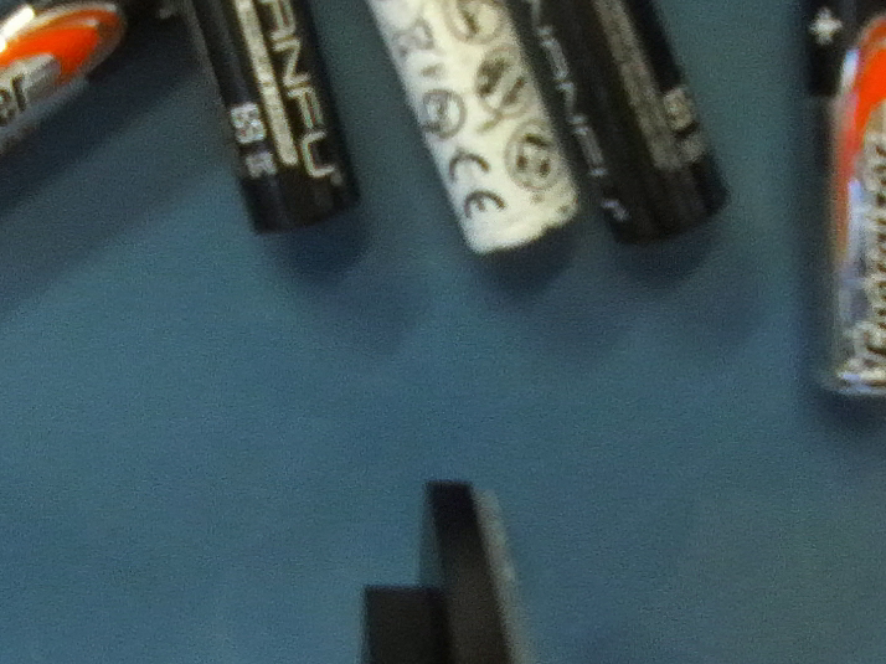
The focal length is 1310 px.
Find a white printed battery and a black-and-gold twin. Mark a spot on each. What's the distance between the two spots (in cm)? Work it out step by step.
White printed battery: pixel (444, 36), depth: about 14.6 cm
Black-and-gold twin: pixel (245, 26), depth: about 14.7 cm
Gap in the image plane: about 2.2 cm
Depth gap = 14.7 - 14.6 = 0.1 cm
Distance = sqrt(gap in the image plane^2 + depth gap^2) = sqrt(2.2^2 + 0.1^2) = 2.2 cm
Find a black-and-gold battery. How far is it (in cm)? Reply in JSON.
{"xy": [606, 36], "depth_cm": 14.6}
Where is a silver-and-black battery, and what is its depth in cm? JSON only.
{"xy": [880, 209], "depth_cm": 15.0}
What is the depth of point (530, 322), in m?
0.171
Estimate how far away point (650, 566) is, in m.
0.182
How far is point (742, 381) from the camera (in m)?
0.171
